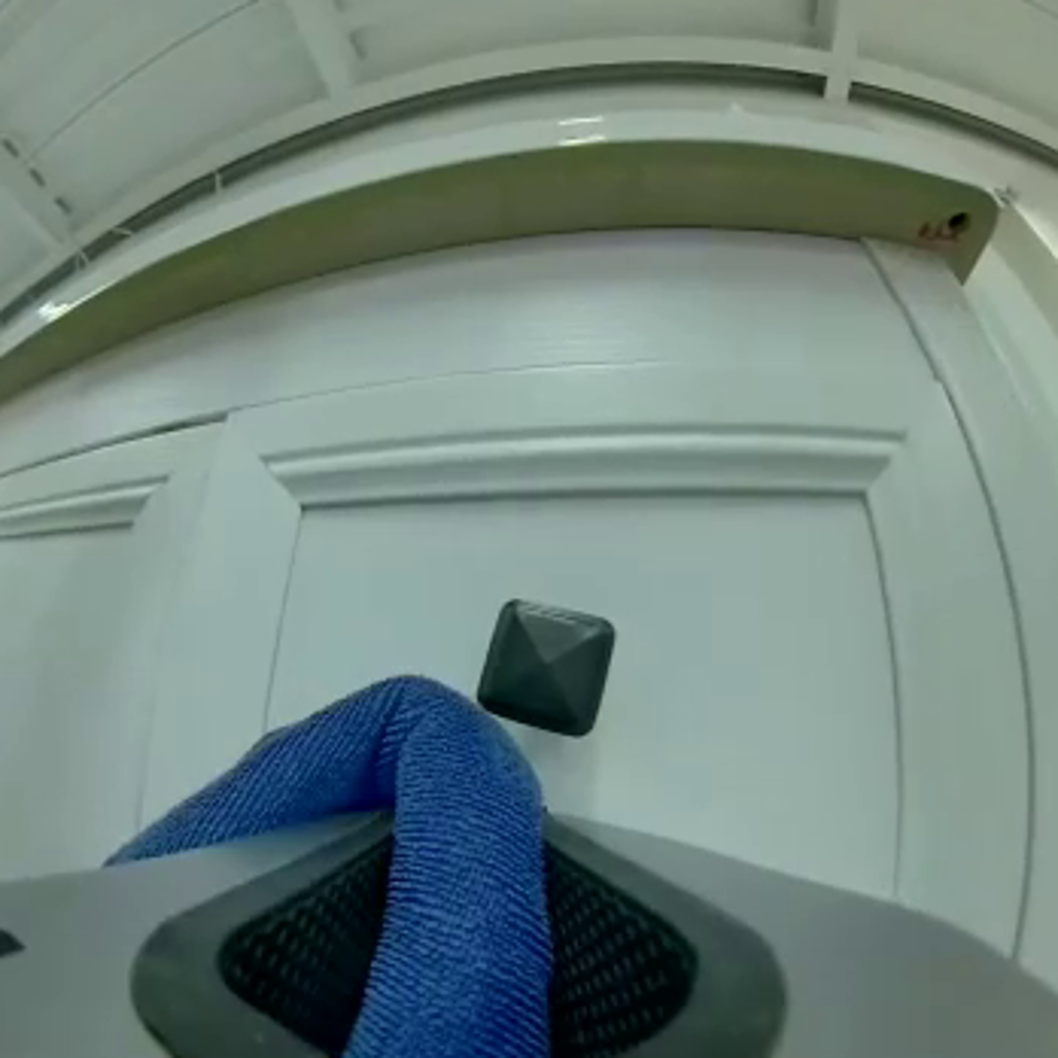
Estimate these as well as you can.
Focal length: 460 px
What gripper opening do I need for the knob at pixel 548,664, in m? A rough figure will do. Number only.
0.03

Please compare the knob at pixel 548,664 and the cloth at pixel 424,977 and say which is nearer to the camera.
cloth

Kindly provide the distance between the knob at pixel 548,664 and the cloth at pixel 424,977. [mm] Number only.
69

